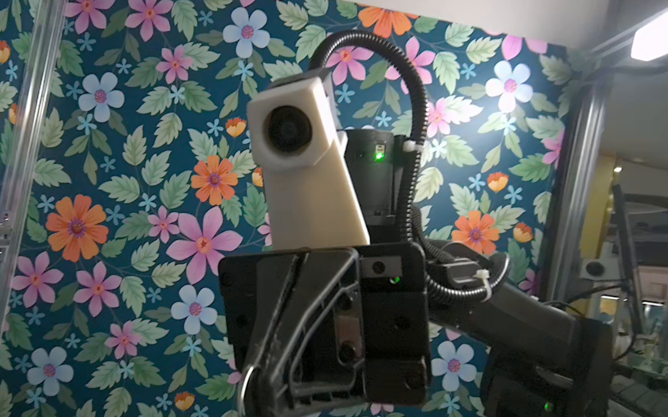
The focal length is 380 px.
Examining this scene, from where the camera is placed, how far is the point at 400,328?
0.188m

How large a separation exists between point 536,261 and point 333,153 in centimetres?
76.3

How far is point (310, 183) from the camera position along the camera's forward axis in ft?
0.626

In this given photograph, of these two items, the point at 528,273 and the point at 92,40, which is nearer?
the point at 92,40

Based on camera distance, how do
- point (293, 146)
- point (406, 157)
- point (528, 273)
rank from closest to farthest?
point (293, 146) < point (406, 157) < point (528, 273)

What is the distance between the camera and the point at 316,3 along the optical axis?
2.532 ft

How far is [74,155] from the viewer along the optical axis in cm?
63.4

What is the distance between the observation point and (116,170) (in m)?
0.651

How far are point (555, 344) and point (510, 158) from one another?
48.6 cm

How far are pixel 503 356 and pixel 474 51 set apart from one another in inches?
22.24

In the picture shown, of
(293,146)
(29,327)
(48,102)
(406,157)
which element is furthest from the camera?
(48,102)

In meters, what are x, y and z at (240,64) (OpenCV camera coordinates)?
(-0.183, -0.256, 0.726)

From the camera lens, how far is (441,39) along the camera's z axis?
2.703 ft

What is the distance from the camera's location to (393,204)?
0.897ft

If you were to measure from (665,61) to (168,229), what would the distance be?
83.9 centimetres

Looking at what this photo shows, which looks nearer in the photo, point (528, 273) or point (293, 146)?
point (293, 146)

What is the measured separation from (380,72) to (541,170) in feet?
1.153

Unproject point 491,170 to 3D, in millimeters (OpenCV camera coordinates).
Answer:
(282, -63, 830)

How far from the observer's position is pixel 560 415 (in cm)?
43.2

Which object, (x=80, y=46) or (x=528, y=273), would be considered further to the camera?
(x=528, y=273)

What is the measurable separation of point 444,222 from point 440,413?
34.4 centimetres

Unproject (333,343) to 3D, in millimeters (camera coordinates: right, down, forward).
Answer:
(-1, 56, 169)

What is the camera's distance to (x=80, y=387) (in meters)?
0.600
